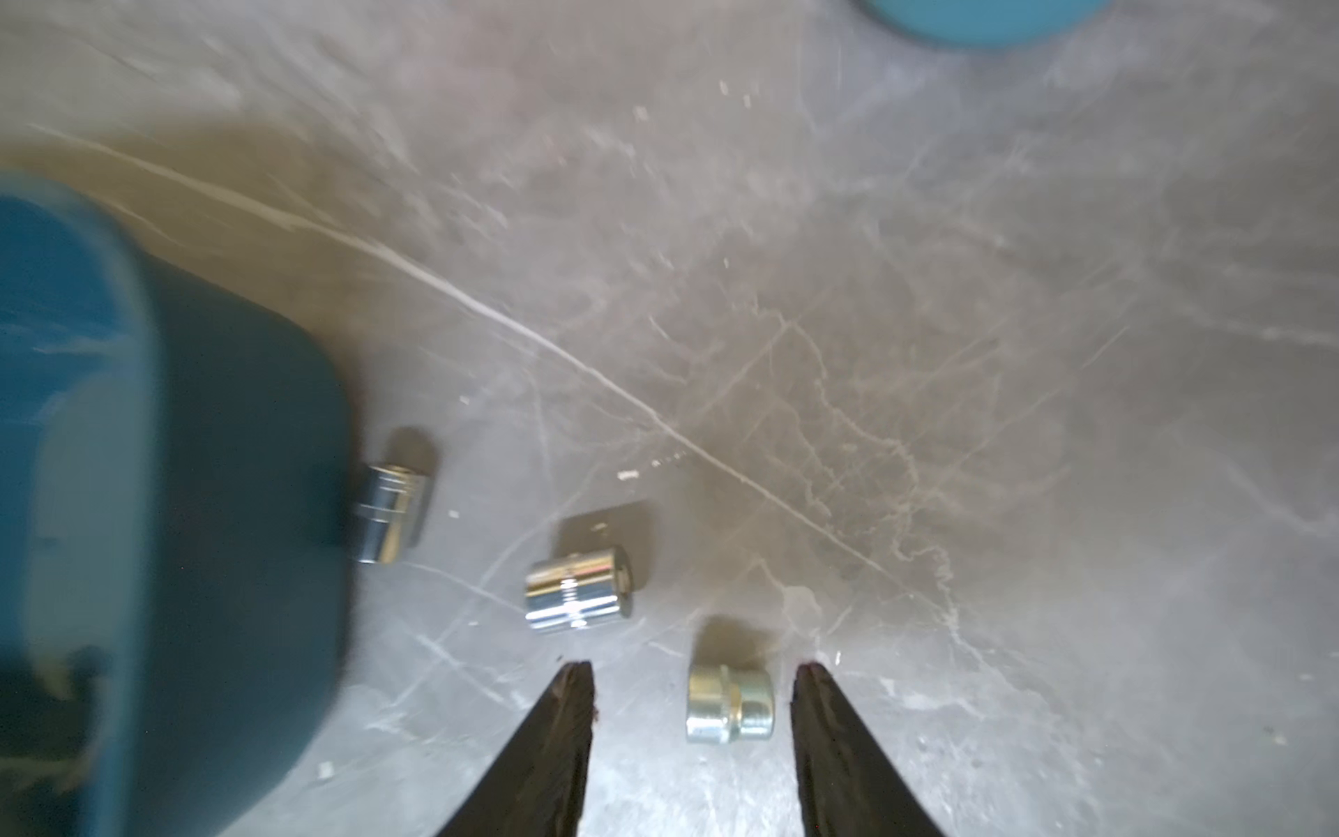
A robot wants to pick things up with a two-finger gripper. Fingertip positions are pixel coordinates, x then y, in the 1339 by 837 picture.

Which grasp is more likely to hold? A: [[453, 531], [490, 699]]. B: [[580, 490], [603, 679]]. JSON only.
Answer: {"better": "B", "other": "misses"}

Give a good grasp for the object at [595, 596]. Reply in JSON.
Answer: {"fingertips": [[577, 511], [595, 659]]}

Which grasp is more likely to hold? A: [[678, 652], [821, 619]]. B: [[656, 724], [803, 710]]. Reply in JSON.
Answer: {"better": "B", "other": "slips"}

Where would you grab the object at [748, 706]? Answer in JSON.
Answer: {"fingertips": [[653, 702], [807, 707]]}

